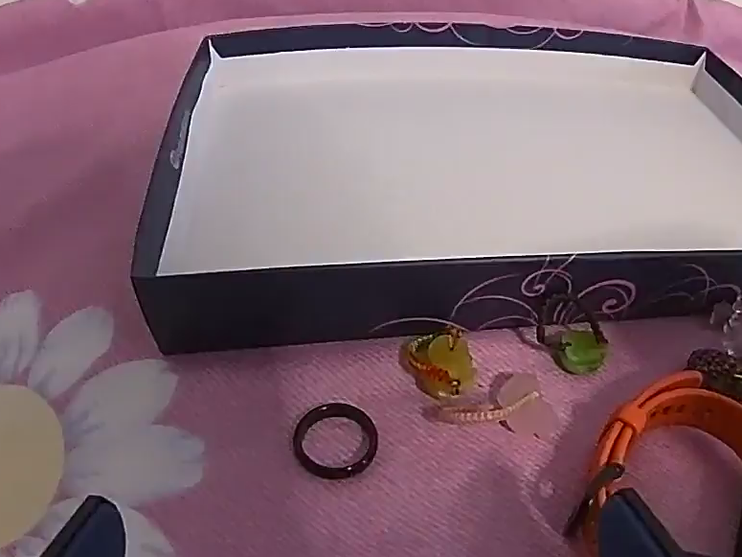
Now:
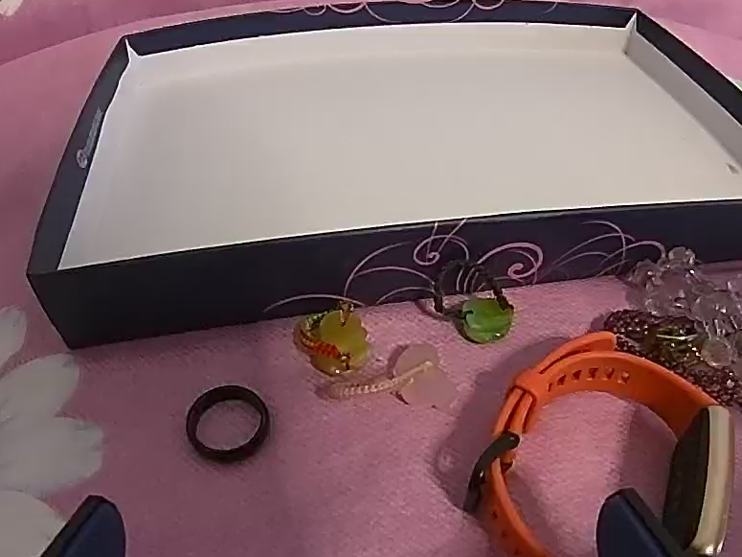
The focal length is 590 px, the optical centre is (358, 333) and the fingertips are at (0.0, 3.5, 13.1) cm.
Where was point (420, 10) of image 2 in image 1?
[504, 34]
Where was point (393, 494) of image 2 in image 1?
[499, 518]
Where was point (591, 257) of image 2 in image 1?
[677, 297]
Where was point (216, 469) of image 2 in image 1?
[325, 486]
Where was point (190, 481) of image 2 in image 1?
[297, 497]
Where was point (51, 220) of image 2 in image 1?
[149, 222]
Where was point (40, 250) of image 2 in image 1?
[141, 254]
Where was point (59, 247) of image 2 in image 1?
[157, 251]
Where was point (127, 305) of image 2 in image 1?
[231, 315]
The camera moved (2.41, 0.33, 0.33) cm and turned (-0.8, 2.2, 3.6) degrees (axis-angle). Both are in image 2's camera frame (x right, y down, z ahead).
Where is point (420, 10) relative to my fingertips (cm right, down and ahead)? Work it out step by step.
Same point in image 1: (504, 34)
Lens distortion: too large to triangulate
Depth ~ 27.6 cm
Right of the camera ~ 3.3 cm
Down from the camera ~ -17.0 cm
From the fingertips = (right, down, depth) - fingertips = (3.3, -17.0, 27.6) - (0.0, 3.5, 13.1) = (3.3, -20.5, 14.5) cm
Would the fingertips close on that exact spot? no
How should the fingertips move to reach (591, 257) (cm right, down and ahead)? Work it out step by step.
Same point in image 1: (677, 297)
Lens distortion: too large to triangulate
Depth ~ 17.2 cm
Right of the camera ~ 7.2 cm
Down from the camera ~ -2.4 cm
From the fingertips = (right, down, depth) - fingertips = (7.2, -2.4, 17.2) - (0.0, 3.5, 13.1) = (7.2, -5.9, 4.1) cm
Would the fingertips close on that exact spot? no
